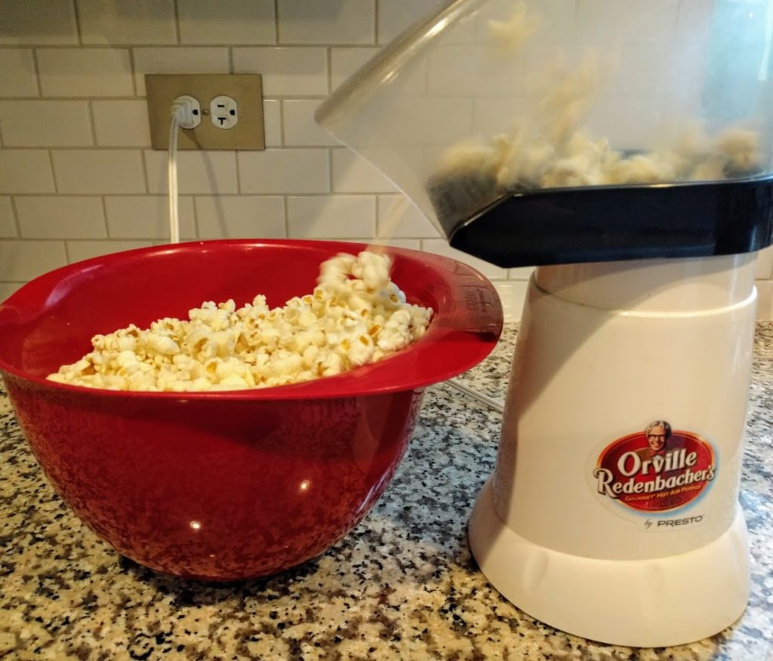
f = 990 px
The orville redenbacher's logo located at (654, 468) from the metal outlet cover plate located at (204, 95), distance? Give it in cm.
Looks like 57.6cm.
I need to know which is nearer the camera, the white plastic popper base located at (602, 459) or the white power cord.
Pretty sure it's the white plastic popper base.
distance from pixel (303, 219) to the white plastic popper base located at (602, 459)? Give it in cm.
They're about 49.9cm apart.
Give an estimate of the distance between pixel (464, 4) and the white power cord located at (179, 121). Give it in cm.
I'd say 47.2cm.
